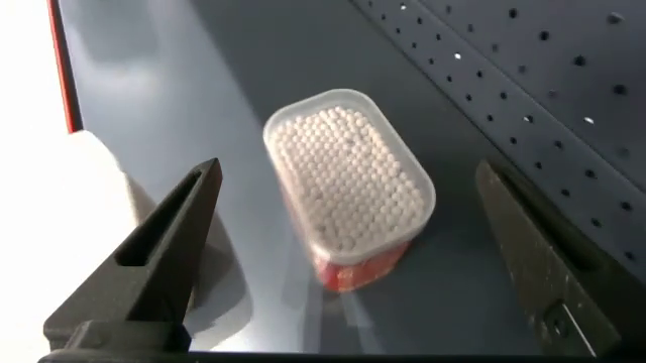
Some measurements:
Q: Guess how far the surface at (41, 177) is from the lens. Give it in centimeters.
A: around 14.6 cm
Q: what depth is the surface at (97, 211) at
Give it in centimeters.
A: around 14.1 cm
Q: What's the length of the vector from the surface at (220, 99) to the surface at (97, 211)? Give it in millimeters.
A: around 172 mm
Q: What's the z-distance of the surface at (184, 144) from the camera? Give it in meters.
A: around 0.267 m
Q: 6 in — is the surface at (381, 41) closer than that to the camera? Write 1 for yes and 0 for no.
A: 0
